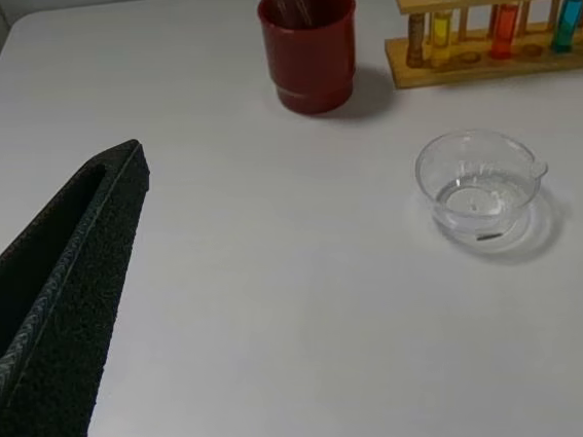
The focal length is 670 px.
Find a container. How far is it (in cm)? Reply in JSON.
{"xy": [480, 188], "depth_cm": 50.6}
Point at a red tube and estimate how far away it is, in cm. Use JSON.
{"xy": [503, 30], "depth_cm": 58.8}
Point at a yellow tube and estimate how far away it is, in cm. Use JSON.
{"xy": [440, 30], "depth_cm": 58.4}
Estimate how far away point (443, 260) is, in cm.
46.6
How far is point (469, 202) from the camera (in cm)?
49.9
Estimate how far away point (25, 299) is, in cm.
8.5
